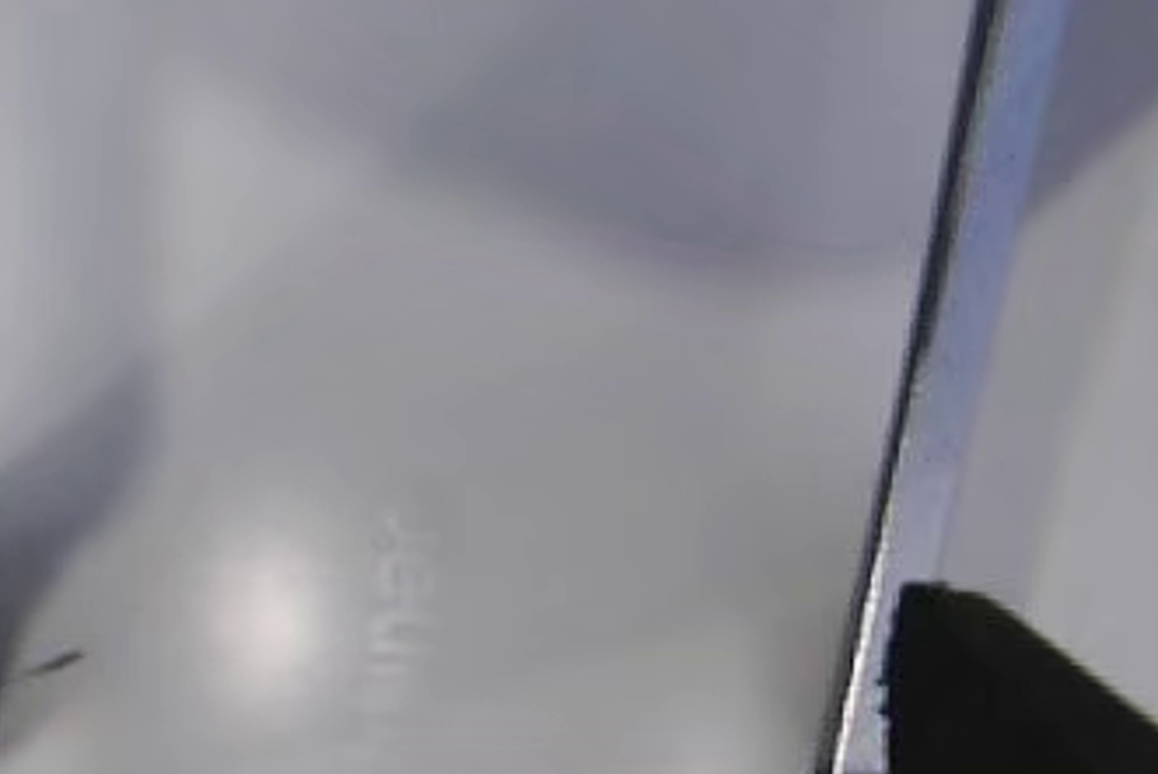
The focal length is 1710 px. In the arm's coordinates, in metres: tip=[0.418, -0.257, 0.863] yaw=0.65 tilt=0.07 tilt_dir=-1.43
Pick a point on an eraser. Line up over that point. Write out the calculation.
Eraser: pixel (453, 372)
Going straight down, the gripper lands at: (391, 702)
Offset right in the picture ≈ 0.004 m
Offset up in the picture ≈ 0.026 m
Picture right, in the arm's axes = (cos(yaw), sin(yaw)) = (cos(0.65), sin(0.65)) = (0.796, 0.605)
Picture up, in the arm's axes = (-sin(yaw), cos(yaw)) = (-0.605, 0.796)
Move = offset right · picture right + offset up · picture up = 0.004 · (0.796, 0.605) + 0.026 · (-0.605, 0.796) = (-0.013, 0.023) m
Goal = tip + move = (0.418, -0.257) + (-0.013, 0.023) = (0.405, -0.234) m
Distance to move = √((-0.013)² + 0.023²) = 0.026 m
Lined up already (within 0.02 m)? 0.026 ≥ 0.02, so no
